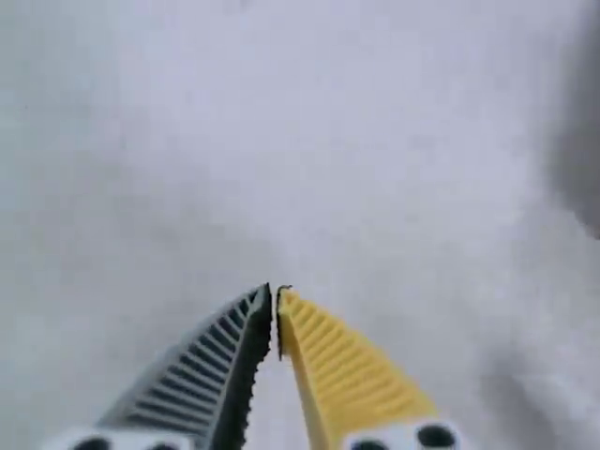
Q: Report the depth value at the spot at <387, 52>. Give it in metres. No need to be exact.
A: 0.18 m
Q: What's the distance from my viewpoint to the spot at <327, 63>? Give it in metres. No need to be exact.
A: 0.17 m
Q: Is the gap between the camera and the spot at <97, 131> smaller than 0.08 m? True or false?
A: false
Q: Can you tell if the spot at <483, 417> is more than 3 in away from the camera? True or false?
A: true
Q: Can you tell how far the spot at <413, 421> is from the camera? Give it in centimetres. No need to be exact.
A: 8 cm
